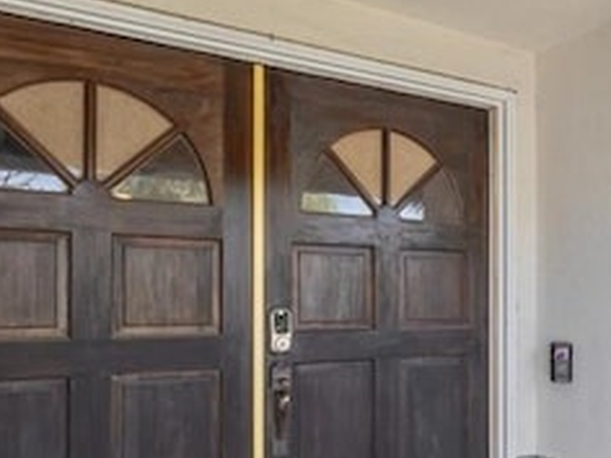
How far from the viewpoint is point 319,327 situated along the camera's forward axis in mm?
2699

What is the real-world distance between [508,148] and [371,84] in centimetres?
69

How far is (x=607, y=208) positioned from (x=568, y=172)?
0.98ft

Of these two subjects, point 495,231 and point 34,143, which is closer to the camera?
point 34,143

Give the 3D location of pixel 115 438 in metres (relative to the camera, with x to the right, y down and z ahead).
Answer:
(-0.59, 0.70, 2.40)

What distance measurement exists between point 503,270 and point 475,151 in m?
0.55

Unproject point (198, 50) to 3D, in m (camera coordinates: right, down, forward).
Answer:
(-0.33, -0.61, 2.62)

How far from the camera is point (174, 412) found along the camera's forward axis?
248cm

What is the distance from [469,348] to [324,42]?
55.2 inches

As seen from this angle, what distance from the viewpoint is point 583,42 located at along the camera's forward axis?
2836mm

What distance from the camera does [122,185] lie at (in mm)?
2502

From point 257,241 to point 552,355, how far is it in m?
1.36

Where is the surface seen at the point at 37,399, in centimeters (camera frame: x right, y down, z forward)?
(-79, 55, 234)

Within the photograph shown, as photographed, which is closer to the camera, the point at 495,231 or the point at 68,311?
the point at 68,311

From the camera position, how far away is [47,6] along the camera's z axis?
7.93 ft

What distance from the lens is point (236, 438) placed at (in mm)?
2533

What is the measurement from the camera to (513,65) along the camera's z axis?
10.0 feet

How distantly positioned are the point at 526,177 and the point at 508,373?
0.91 meters

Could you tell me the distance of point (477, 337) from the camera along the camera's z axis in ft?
9.64

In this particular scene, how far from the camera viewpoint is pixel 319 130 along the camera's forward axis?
2764 mm
